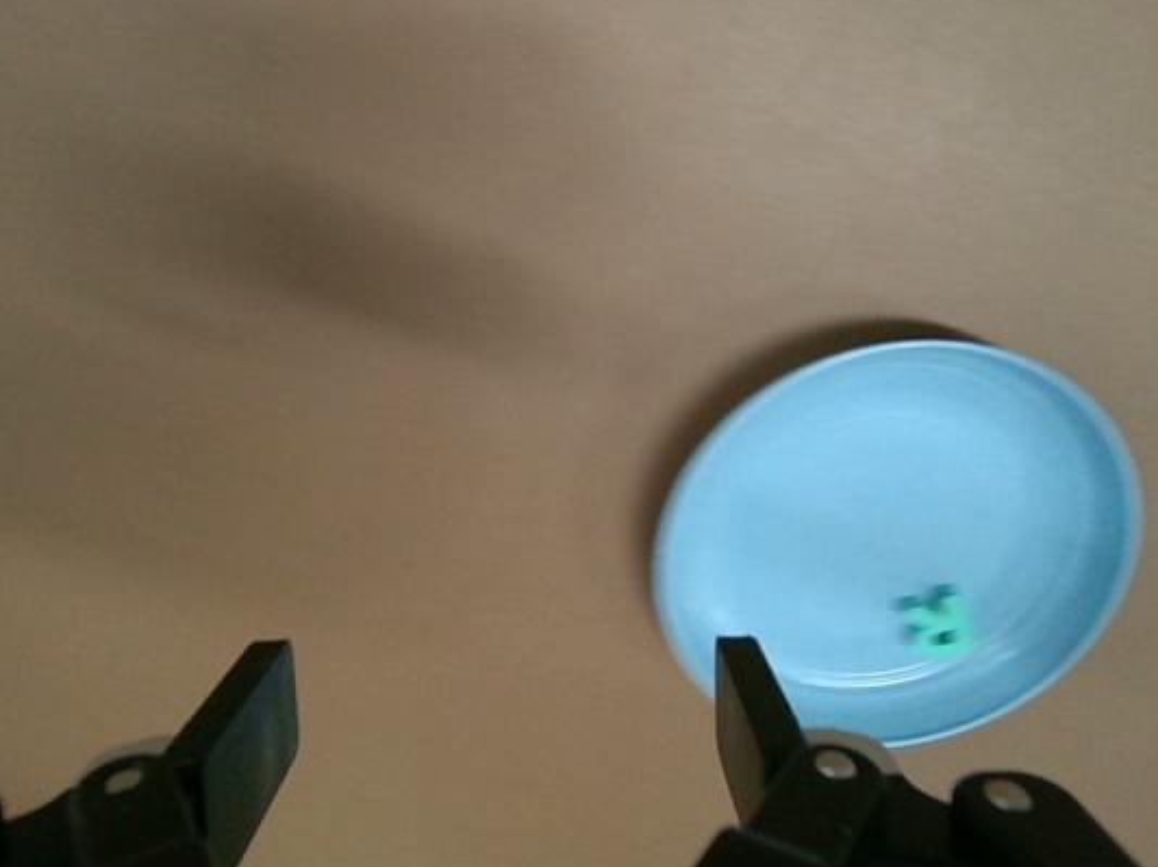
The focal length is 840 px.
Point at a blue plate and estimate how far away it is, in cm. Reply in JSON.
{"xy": [911, 513], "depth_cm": 36.1}
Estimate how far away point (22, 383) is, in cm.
34.4
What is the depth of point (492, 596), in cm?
38.0
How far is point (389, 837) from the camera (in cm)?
43.0
